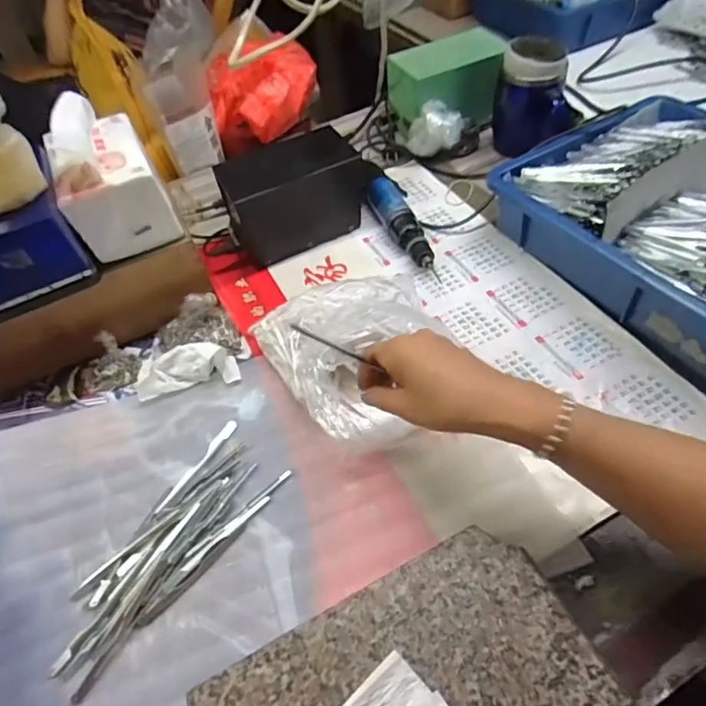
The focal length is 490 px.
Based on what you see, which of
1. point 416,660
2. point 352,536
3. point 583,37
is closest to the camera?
point 416,660

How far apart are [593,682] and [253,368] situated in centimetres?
38.4

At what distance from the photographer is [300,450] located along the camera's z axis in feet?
1.469

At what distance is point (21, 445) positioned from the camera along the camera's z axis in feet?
1.521

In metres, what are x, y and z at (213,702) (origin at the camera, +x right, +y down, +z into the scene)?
(-0.089, 0.224, 0.311)

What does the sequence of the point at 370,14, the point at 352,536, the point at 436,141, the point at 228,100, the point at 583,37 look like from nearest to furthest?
the point at 352,536 → the point at 436,141 → the point at 228,100 → the point at 583,37 → the point at 370,14

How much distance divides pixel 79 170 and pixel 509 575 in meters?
0.502

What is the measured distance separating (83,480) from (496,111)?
0.694 metres

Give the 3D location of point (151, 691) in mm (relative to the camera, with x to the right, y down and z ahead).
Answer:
(-144, 242, 346)

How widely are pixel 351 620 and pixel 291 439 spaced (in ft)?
0.564

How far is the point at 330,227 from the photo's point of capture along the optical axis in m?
0.633

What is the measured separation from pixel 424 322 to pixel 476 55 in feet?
1.578

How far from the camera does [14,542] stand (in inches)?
16.48

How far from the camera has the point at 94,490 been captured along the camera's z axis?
17.60 inches

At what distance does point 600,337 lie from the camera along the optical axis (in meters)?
0.498

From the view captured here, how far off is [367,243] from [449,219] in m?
0.115

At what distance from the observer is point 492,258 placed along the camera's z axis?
589 millimetres

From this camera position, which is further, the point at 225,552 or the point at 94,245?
the point at 94,245

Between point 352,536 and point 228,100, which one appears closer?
point 352,536

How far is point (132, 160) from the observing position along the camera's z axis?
1.515ft

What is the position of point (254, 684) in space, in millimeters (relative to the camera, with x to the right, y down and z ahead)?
(-64, 215, 315)

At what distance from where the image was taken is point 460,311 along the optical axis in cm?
54.0
